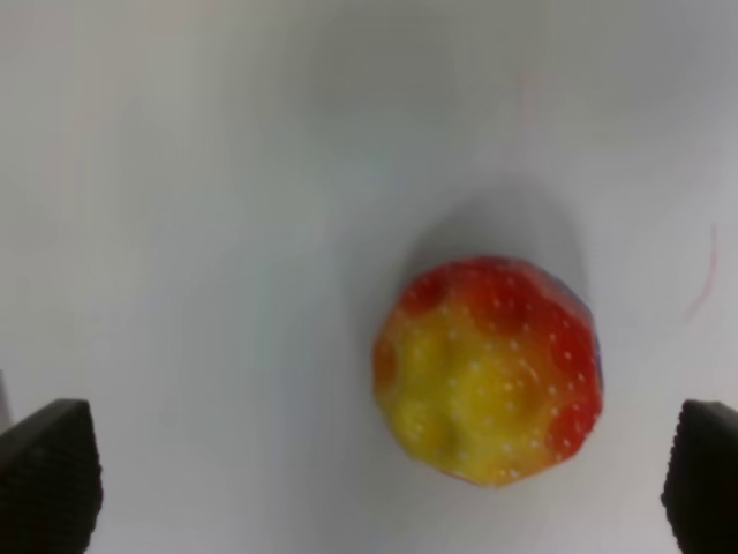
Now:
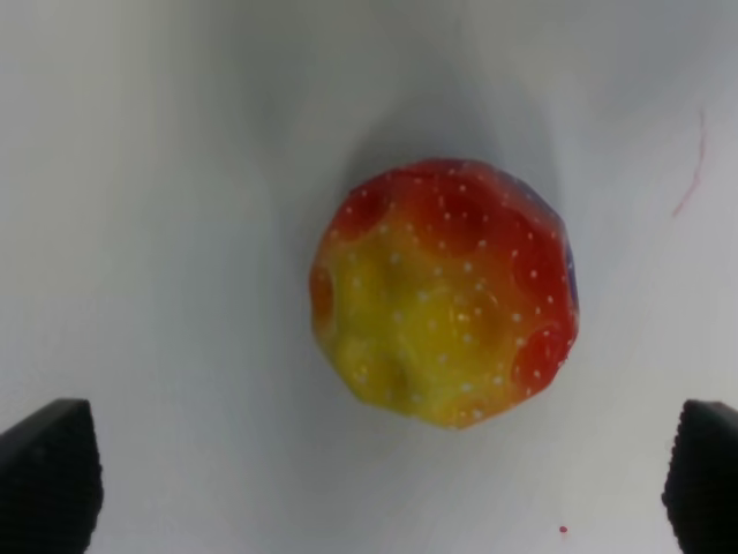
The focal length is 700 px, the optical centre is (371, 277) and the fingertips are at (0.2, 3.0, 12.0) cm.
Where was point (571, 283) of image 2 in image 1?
[598, 366]
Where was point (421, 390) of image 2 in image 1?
[468, 448]
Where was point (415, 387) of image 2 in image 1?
[463, 445]
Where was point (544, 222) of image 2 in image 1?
[577, 313]
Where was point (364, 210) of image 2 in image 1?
[426, 294]
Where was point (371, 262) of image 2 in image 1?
[432, 336]
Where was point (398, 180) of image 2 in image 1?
[456, 272]
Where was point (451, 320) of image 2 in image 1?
[497, 388]
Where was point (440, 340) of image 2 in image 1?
[486, 405]
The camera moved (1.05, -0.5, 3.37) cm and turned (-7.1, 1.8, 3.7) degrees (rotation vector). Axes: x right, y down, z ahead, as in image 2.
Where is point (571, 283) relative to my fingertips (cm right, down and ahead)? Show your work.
Match in image 1: (598, 366)
Lens distortion: small
Corrected for the turn = (598, 366) rotated by (7.1, -1.8, -3.7) degrees = (575, 265)
Shift in y = 265 - 283 = -18 px
Pixels from centre = 265 - 277 = -12 px
Depth = (focal length * move down - pixels from centre * move ahead) / shift = (700 * (-0.5) - (-12) * 3.37) / (-18) = (-350 - (-40.44)) / (-18) = -309.56 / (-18) = 17.2 cm
Right of the camera = (x - centre x) * depth / focal length = (571 - 371) * 17.2 / 700 = 4.9 cm
Down from the camera = (y - centre y) * depth / focal length = (283 - 277) * 17.2 / 700 = 0.1 cm
Offset = (right, down, depth) - fingertips = (4.9, 0.1, 17.2) - (0.2, 3.0, 12.0) = (4.7, -2.9, 5.2) cm
Between the fingers? no
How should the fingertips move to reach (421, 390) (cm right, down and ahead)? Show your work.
Match in image 1: (468, 448)
Lens distortion: small
Corrected for the turn = (468, 448) rotated by (7.1, -1.8, -3.7) degrees = (452, 352)
Shift in y = 352 - 390 = -38 px
Pixels from centre = 352 - 277 = 75 px
Depth = (focal length * move down - pixels from centre * move ahead) / shift = (700 * (-0.5) - 75 * 3.37) / (-38) = (-350 - 252.75) / (-38) = -602.75 / (-38) = 15.9 cm
Right of the camera = (x - centre x) * depth / focal length = (421 - 371) * 15.9 / 700 = 1.1 cm
Down from the camera = (y - centre y) * depth / focal length = (390 - 277) * 15.9 / 700 = 2.6 cm
Offset = (right, down, depth) - fingertips = (1.1, 2.6, 15.9) - (0.2, 3.0, 12.0) = (0.9, -0.4, 3.9) cm
Between the fingers? no
